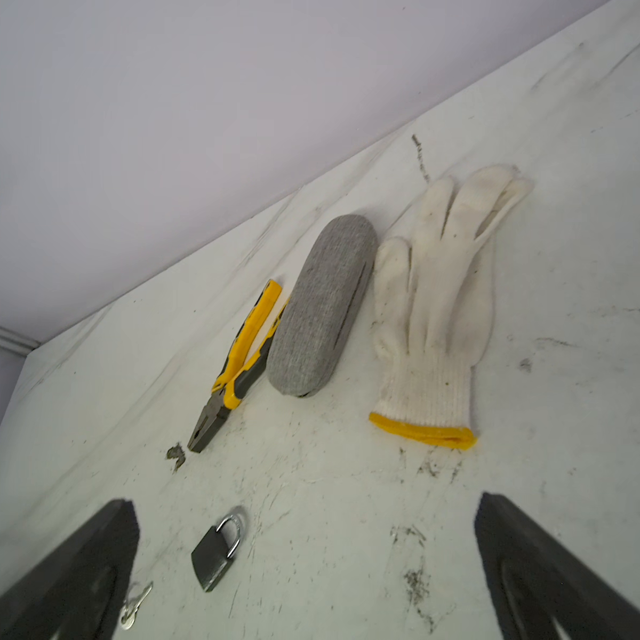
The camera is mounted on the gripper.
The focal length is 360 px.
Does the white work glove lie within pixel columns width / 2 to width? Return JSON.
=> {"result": "yes"}
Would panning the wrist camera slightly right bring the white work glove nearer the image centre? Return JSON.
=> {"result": "yes"}
